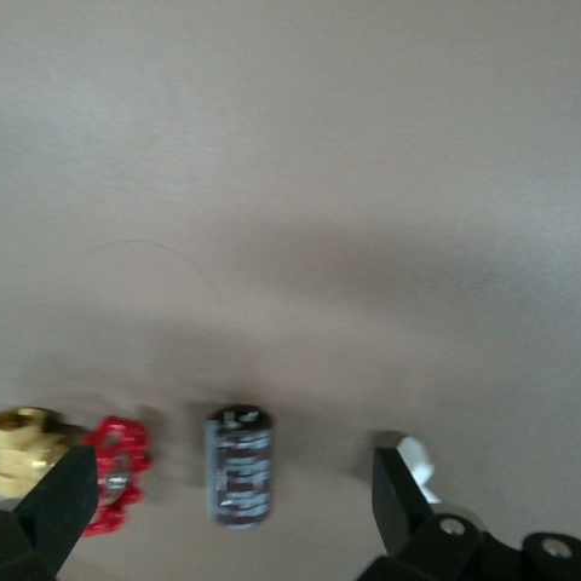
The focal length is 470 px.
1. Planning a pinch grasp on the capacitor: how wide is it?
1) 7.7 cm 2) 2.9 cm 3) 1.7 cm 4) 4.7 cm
2
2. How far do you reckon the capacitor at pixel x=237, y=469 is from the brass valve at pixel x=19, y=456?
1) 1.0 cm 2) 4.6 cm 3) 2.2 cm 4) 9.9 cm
4
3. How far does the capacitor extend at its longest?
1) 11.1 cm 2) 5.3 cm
2
